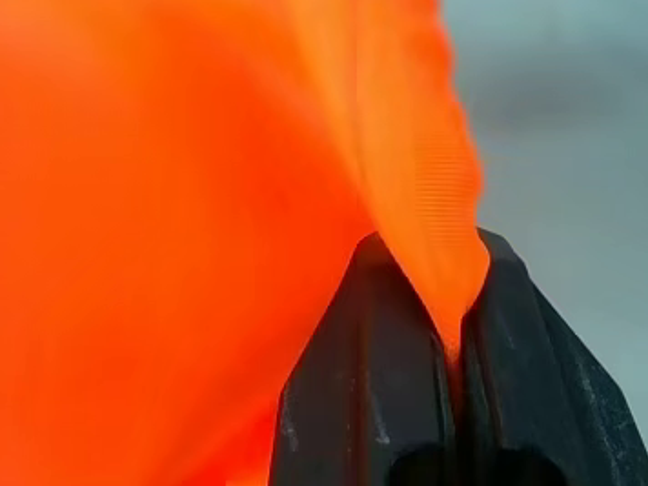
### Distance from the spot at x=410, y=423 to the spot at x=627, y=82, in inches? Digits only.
7.1

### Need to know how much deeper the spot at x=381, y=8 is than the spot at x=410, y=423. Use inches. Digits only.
1.5

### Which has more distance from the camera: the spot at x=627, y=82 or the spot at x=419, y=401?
spot at x=627, y=82

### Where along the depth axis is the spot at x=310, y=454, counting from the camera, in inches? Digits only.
2.4

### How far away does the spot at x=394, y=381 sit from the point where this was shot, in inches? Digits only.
2.5

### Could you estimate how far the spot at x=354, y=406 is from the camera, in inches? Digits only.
2.5

